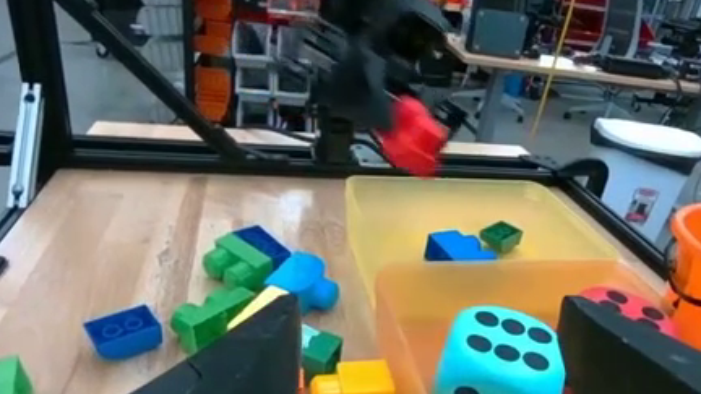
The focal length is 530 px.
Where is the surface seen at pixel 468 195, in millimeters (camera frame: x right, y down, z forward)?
(146, -2, 644)

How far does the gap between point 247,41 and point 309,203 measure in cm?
199.6

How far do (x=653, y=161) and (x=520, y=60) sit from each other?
70.7cm

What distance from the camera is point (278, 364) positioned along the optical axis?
85mm

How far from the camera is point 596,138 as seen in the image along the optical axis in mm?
2086

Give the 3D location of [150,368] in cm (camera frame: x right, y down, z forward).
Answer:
(-15.1, 13.0, 39.9)

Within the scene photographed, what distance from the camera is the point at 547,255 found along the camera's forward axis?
0.61 m

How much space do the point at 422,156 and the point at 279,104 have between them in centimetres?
199.4

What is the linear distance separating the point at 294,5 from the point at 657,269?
207.9cm

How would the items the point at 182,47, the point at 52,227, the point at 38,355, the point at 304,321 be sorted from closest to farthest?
1. the point at 38,355
2. the point at 304,321
3. the point at 52,227
4. the point at 182,47

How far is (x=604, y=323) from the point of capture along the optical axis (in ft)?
0.28

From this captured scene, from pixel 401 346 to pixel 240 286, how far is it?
0.18 metres

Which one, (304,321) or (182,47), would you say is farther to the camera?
(182,47)

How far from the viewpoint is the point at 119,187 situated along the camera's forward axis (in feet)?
2.17

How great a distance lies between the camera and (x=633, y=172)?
2.01m

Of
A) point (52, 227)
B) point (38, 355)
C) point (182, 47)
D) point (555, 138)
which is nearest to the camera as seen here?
point (38, 355)

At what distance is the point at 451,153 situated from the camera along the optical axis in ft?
2.95

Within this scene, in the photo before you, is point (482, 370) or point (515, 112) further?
point (515, 112)

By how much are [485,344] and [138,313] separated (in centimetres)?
27.2

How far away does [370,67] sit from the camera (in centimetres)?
42.5

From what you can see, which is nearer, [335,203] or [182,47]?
[335,203]

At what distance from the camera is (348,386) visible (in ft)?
1.18

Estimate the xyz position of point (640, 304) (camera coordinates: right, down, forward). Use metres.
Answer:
(0.231, 0.085, 0.399)
